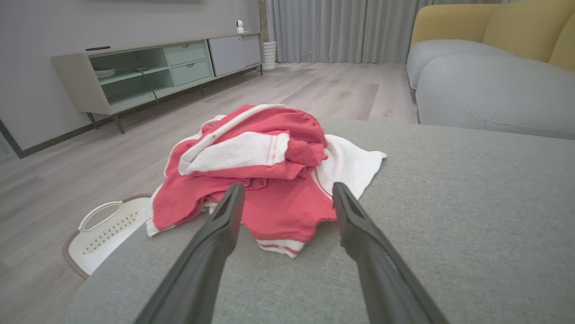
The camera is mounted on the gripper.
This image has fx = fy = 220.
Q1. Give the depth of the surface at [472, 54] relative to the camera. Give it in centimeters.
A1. 115.9

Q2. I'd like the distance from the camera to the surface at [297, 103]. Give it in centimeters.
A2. 176.2

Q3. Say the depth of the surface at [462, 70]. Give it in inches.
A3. 32.8

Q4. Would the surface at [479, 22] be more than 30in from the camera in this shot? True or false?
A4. true

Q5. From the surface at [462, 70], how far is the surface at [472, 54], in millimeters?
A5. 528

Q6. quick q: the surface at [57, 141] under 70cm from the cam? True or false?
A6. false

